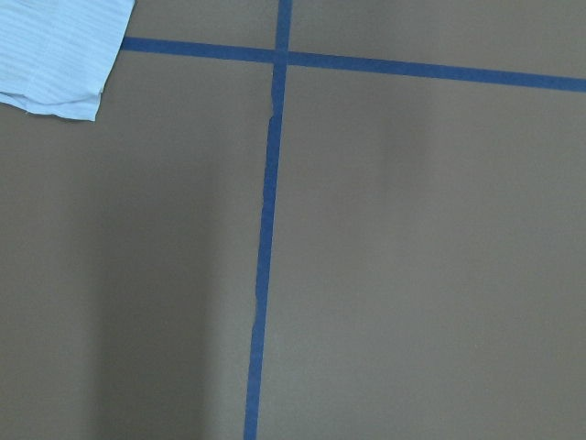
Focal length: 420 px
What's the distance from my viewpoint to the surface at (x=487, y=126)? 12.8in.
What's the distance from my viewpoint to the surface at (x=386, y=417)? 13.1in.
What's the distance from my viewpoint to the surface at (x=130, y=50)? 12.4in.
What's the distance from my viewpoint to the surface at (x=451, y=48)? 12.7in.
